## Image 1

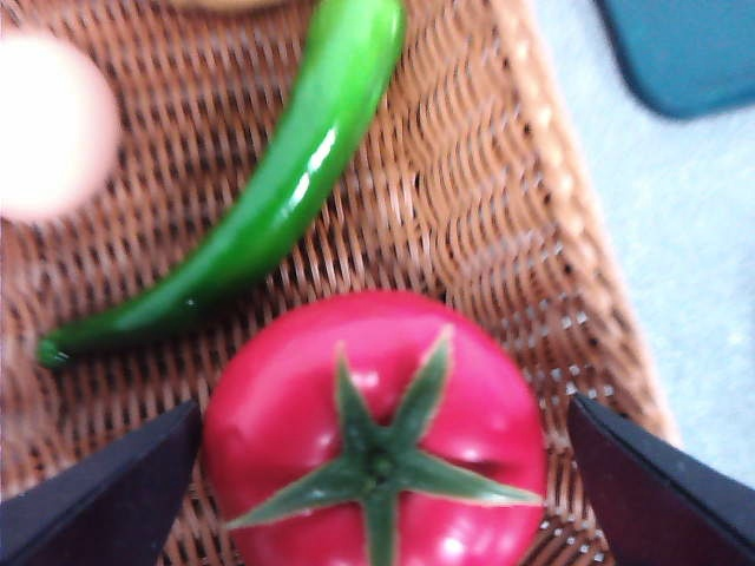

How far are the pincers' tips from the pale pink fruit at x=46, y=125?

125 mm

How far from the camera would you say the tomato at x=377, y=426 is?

112 mm

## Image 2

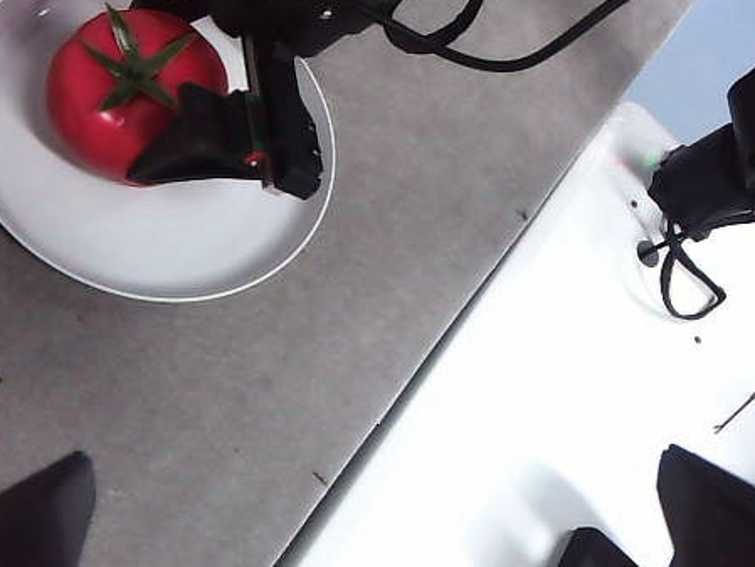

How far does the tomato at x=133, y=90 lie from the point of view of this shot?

343 mm

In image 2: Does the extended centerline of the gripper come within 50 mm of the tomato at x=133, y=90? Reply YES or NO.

NO

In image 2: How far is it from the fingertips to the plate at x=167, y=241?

288 mm

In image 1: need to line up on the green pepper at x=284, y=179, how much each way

left by 33 mm, up by 43 mm

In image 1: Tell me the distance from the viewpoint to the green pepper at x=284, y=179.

167 mm

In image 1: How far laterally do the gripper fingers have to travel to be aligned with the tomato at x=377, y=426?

left by 3 mm

